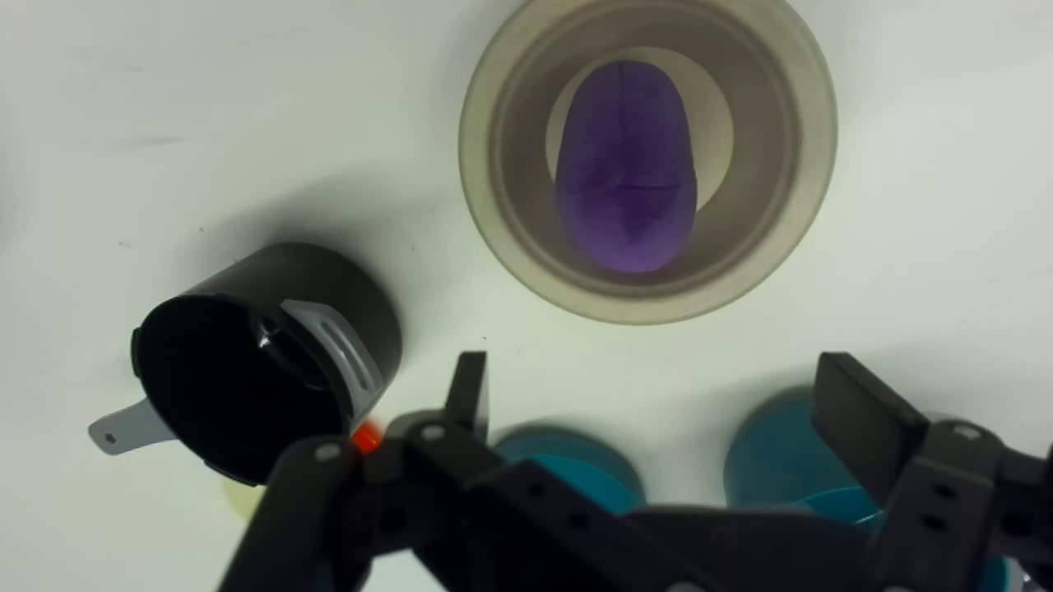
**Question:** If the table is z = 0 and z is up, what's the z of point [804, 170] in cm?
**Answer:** 3.5 cm

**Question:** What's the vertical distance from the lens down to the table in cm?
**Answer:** 29.9 cm

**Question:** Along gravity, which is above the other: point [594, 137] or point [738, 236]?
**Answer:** point [594, 137]

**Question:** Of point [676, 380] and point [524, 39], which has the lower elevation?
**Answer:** point [676, 380]

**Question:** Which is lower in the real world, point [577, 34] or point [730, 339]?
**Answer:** point [730, 339]

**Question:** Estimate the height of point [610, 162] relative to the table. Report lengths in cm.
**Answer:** 6.4 cm

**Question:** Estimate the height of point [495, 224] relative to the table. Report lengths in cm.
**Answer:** 3.8 cm

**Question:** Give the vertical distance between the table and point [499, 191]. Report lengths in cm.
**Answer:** 3.5 cm

